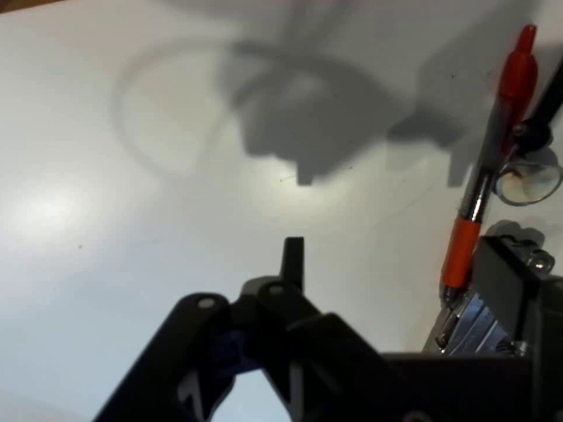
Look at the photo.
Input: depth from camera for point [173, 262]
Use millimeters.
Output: I'd say 239 mm.
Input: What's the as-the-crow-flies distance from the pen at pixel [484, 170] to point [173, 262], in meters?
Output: ~0.167 m
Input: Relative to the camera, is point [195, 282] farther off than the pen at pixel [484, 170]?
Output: Yes.
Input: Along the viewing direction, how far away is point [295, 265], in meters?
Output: Point [295, 265] sits about 0.138 m away.
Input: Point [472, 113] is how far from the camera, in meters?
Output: Roughly 0.195 m from the viewpoint.
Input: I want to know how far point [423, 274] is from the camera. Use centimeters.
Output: Roughly 23.2 cm.
